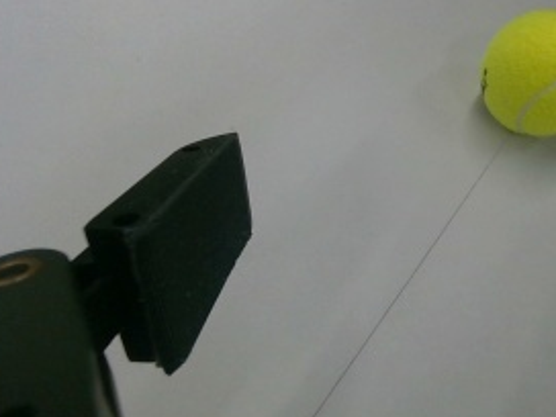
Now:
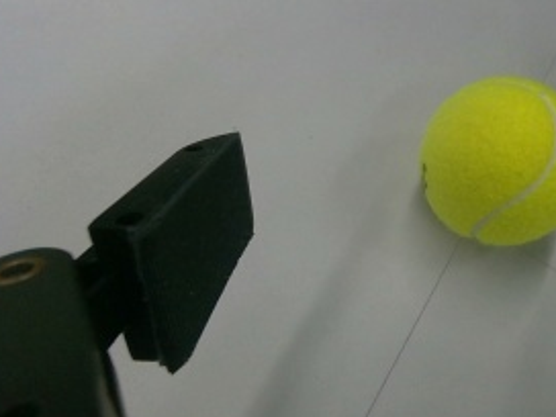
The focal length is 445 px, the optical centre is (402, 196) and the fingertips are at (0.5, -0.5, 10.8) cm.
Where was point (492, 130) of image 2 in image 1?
[537, 36]
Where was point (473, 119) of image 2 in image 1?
[523, 30]
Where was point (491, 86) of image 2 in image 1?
[537, 11]
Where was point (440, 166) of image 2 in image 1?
[498, 65]
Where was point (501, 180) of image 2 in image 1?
[542, 71]
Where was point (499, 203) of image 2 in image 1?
[539, 88]
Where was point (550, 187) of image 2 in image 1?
out of view
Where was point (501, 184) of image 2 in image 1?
[542, 74]
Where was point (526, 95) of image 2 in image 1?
out of view
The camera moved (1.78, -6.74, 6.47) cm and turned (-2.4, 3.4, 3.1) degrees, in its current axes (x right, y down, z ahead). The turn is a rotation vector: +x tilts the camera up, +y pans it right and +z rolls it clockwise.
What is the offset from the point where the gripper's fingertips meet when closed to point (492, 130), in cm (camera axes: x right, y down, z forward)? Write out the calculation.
In image 1: (537, 36)
Lens distortion: small
Corrected for the turn = (537, 36) rotated by (2.4, -3.4, -3.1) degrees = (501, 11)
Disparity in y = 11 - 130 = -119 px
Pixels from centre = 11 - 196 = -185 px
Depth = (focal length · move down - pixels from centre · move ahead) / disparity = (445 · (-6.74) - (-185) · 6.47) / (-119) = (-2999.3 - (-1196.95)) / (-119) = -1802.35 / (-119) = 15.1 cm
Right of the camera = (x - centre x) · depth / focal length = (492 - 402) · 15.1 / 445 = 3.1 cm
Down from the camera = (y - centre y) · depth / focal length = (130 - 196) · 15.1 / 445 = -2.2 cm
Offset = (right, down, depth) - fingertips = (3.1, -2.2, 15.1) - (0.5, -0.5, 10.8) = (2.6, -1.7, 4.3) cm
Between the fingers? no
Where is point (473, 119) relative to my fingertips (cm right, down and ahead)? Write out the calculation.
In image 1: (523, 30)
Lens distortion: small
Corrected for the turn = (523, 30) rotated by (2.4, -3.4, -3.1) degrees = (487, 5)
Disparity in y = 5 - 119 = -114 px
Pixels from centre = 5 - 196 = -191 px
Depth = (focal length · move down - pixels from centre · move ahead) / disparity = (445 · (-6.74) - (-191) · 6.47) / (-114) = (-2999.3 - (-1235.77)) / (-114) = -1763.53 / (-114) = 15.5 cm
Right of the camera = (x - centre x) · depth / focal length = (473 - 402) · 15.5 / 445 = 2.5 cm
Down from the camera = (y - centre y) · depth / focal length = (119 - 196) · 15.5 / 445 = -2.7 cm
Offset = (right, down, depth) - fingertips = (2.5, -2.7, 15.5) - (0.5, -0.5, 10.8) = (2.0, -2.2, 4.7) cm
Between the fingers? no
